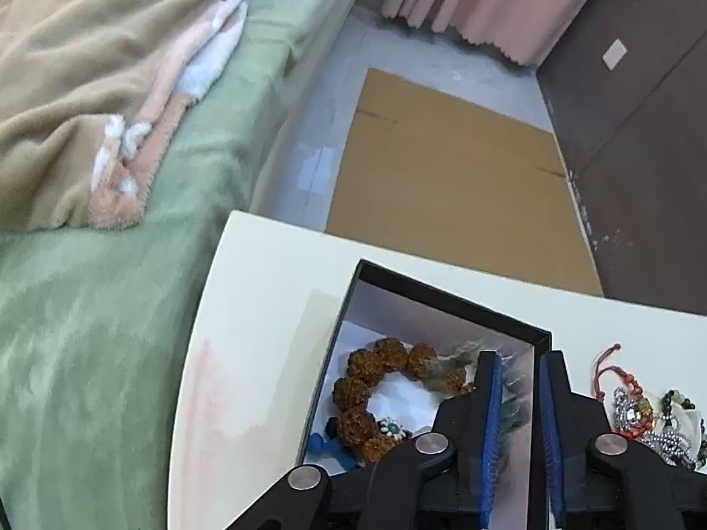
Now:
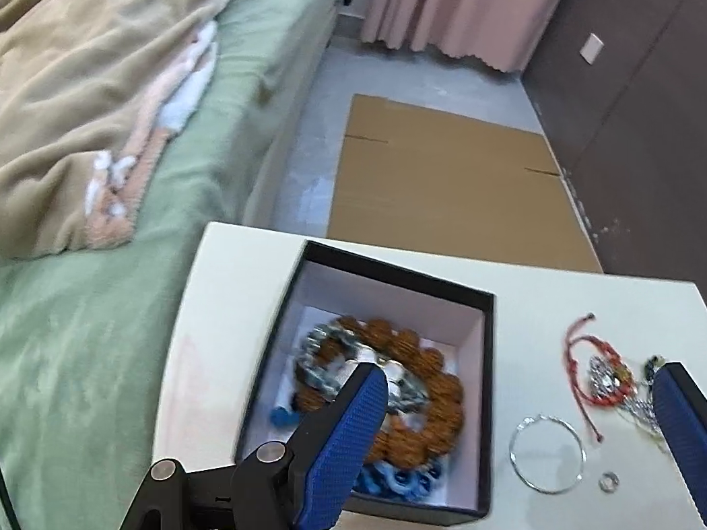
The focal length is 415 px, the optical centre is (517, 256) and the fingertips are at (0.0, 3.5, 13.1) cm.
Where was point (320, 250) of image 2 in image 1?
[374, 271]
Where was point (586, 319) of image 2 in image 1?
[613, 349]
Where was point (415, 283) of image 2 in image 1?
[468, 313]
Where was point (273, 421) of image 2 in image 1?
[309, 449]
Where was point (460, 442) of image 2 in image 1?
[504, 480]
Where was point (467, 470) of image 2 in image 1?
[516, 510]
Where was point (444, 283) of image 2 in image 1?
[499, 316]
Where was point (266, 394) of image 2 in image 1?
[309, 418]
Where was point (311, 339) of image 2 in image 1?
[354, 362]
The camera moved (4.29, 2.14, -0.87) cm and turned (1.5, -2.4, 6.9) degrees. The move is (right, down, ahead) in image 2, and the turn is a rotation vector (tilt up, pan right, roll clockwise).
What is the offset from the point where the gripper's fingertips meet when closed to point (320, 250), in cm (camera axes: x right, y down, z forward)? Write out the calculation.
Same point in image 1: (374, 271)
Lens distortion: too large to triangulate
Estimated depth: about 19.0 cm
Right of the camera: about -9.8 cm
Down from the camera: about -0.3 cm
From the fingertips = (right, down, depth) - fingertips = (-9.8, -0.3, 19.0) - (0.0, 3.5, 13.1) = (-9.8, -3.8, 5.9) cm
Between the fingers? no
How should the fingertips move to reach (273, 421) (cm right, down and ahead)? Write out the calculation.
Same point in image 1: (309, 449)
Lens distortion: too large to triangulate
Estimated depth: about 16.6 cm
Right of the camera: about -12.0 cm
Down from the camera: about 8.1 cm
From the fingertips = (right, down, depth) - fingertips = (-12.0, 8.1, 16.6) - (0.0, 3.5, 13.1) = (-12.0, 4.6, 3.5) cm
Between the fingers? no
